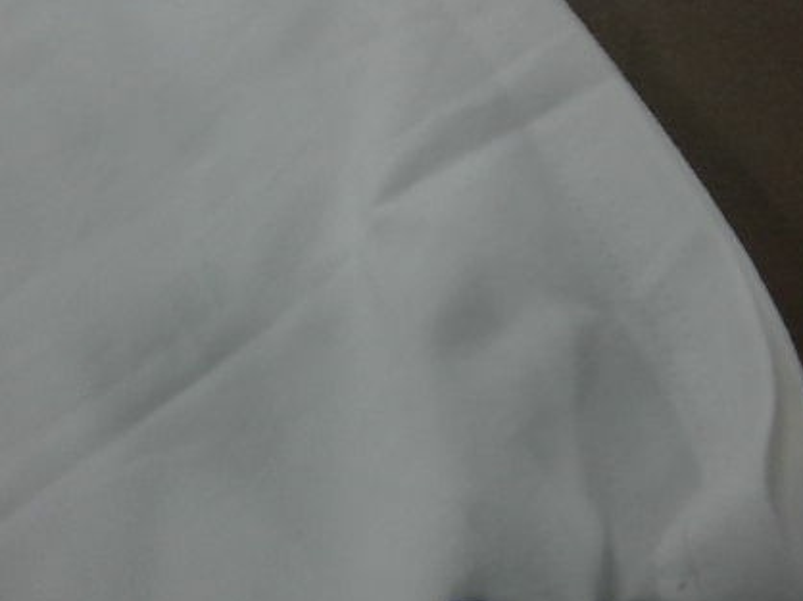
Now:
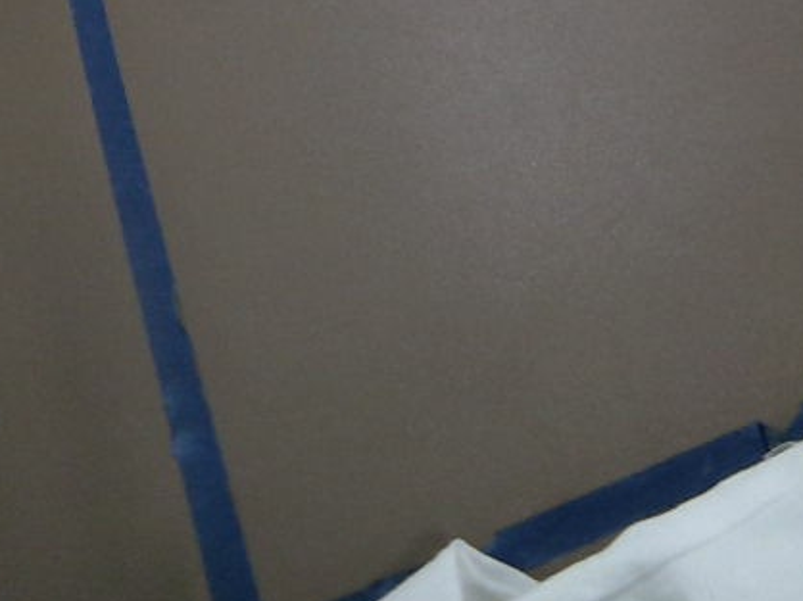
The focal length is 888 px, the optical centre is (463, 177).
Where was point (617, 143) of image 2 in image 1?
out of view
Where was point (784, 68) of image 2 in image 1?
out of view
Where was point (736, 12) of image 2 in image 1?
out of view
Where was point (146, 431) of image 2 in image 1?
out of view
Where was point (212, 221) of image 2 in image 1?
out of view
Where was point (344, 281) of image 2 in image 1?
out of view
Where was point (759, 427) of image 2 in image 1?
out of view
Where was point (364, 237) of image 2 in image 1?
out of view
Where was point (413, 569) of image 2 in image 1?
out of view
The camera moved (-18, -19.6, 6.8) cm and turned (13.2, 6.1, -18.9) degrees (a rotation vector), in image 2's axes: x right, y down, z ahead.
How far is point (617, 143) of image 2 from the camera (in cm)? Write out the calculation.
Same point in image 1: out of view, so can't triangulate
Estimated depth ≈ 25.2 cm
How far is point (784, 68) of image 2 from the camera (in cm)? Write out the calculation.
Same point in image 1: out of view, so can't triangulate
Estimated depth ≈ 26.4 cm
